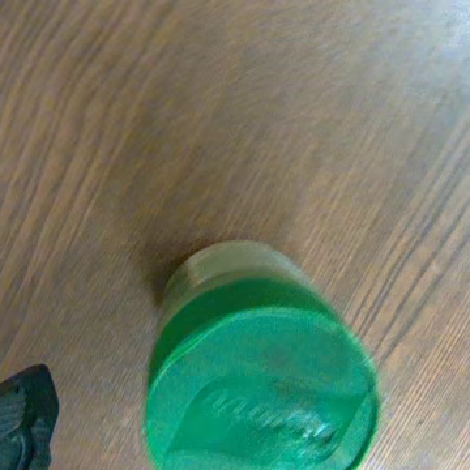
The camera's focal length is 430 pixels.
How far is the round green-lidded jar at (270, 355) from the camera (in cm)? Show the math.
Actual span ≈ 5.7 cm
Opposite edges: (153, 355), (367, 355)
Span in pixels = 367 - 153 = 214 px
Distance from the camera = focal length × actual span / span in pixels = 430 × 5.7 / 214 = 11.5 cm
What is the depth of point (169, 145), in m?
0.177
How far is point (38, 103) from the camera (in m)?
0.166
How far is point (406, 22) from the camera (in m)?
0.184
